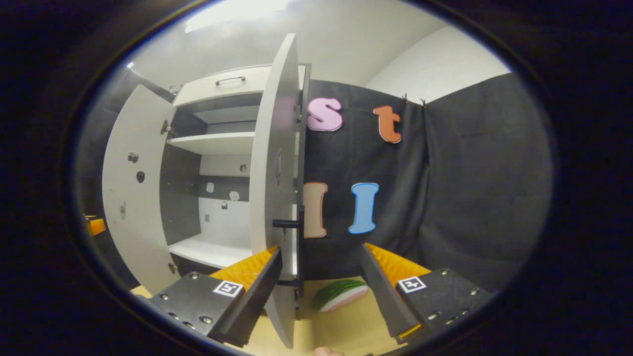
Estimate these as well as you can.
Query: Find the watermelon slice and give the pixel.
Result: (341,294)
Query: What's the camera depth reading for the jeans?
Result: not in the image
